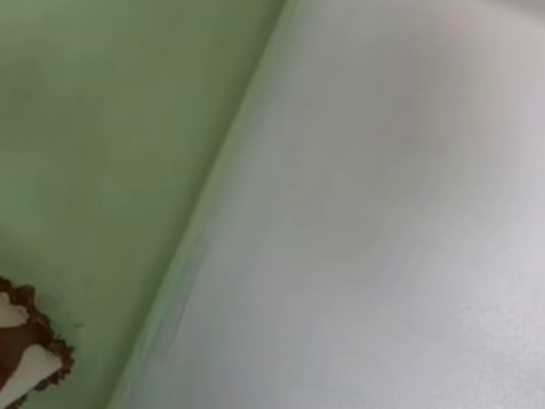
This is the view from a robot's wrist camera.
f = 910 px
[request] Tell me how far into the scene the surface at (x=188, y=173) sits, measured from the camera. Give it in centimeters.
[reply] 22.9 centimeters.
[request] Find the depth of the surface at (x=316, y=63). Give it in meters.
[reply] 0.234 meters.
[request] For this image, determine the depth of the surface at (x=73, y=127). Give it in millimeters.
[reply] 230 millimeters.
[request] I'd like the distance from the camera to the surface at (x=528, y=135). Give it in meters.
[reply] 0.234 meters.
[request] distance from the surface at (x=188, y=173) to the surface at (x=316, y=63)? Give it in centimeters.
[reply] 4.3 centimeters.
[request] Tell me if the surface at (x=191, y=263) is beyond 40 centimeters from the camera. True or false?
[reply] False.
